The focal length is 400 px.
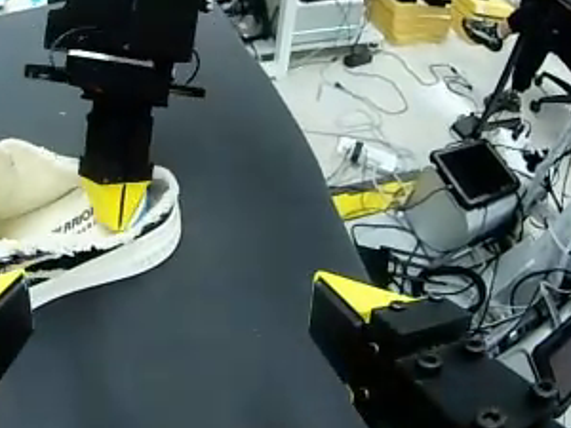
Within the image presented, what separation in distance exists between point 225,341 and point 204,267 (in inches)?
2.50

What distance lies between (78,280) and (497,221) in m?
1.08

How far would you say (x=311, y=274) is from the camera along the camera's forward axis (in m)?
0.32

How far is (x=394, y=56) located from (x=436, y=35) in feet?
1.34

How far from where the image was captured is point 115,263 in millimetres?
277

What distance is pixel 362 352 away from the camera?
88 mm

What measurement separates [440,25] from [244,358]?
236.5cm

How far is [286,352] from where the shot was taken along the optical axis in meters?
0.28

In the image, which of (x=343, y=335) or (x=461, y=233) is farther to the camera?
(x=461, y=233)

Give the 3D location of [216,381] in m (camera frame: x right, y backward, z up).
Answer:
(-0.041, -0.262, -0.118)

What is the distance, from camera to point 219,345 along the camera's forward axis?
0.910 ft

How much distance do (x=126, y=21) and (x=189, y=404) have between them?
246 millimetres

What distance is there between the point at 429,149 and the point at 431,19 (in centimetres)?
94.5

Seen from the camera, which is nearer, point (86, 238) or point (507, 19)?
point (86, 238)

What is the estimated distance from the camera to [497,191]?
100.8cm

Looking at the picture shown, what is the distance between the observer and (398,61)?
6.463ft

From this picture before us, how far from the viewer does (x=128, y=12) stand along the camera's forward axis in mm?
187

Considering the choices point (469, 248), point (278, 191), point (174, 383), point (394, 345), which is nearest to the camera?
point (394, 345)

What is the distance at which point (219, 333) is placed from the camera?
0.28 meters

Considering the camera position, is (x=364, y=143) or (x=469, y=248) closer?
(x=469, y=248)

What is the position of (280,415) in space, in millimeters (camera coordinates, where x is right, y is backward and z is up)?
(5, -255, -140)

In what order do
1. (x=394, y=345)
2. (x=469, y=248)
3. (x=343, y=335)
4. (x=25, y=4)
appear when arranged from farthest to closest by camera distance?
(x=469, y=248) > (x=25, y=4) > (x=343, y=335) > (x=394, y=345)

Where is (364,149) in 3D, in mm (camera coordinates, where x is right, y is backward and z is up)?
(299, -1472, 228)
